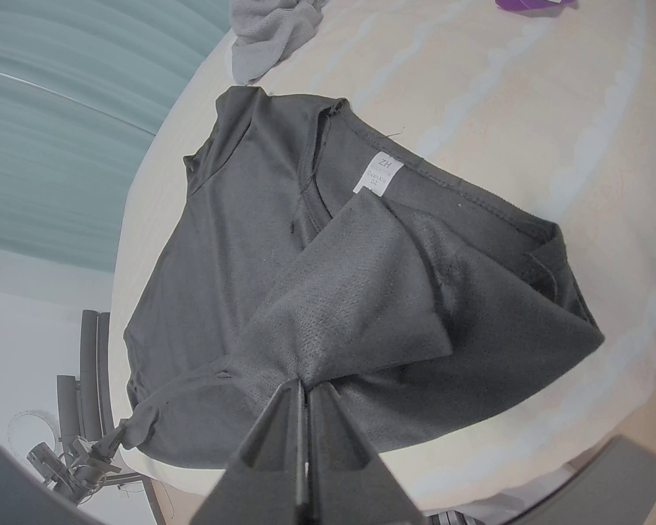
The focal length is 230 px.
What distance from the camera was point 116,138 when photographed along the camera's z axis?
98.6 centimetres

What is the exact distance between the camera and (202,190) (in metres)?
0.265

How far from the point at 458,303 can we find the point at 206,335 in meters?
0.211

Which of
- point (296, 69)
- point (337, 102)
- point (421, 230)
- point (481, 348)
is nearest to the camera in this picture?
point (481, 348)

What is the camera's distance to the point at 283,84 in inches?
8.98

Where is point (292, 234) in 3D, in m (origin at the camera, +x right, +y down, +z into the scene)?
(-0.025, -0.020, 0.158)

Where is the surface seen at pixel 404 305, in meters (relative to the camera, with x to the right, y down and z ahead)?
(0.035, 0.019, 0.100)

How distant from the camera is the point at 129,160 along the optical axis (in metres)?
1.147

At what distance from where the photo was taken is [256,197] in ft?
0.635

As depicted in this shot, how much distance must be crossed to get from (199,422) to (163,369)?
121 mm

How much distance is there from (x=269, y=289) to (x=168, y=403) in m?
0.249

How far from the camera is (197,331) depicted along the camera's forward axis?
0.678 ft

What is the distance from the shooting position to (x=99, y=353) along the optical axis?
1288mm

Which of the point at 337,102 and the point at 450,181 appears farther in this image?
the point at 337,102

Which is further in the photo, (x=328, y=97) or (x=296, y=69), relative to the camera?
(x=296, y=69)

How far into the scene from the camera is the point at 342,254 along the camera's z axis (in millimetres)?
115

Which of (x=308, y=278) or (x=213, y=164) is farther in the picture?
(x=213, y=164)

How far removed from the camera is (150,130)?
1083 mm

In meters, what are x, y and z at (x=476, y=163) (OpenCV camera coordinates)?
(0.082, -0.053, 0.107)

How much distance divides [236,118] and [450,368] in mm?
312

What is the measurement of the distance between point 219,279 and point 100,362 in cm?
229.1

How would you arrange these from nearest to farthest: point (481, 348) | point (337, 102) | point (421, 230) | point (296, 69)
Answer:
point (481, 348) → point (421, 230) → point (337, 102) → point (296, 69)

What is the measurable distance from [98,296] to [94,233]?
73.7cm
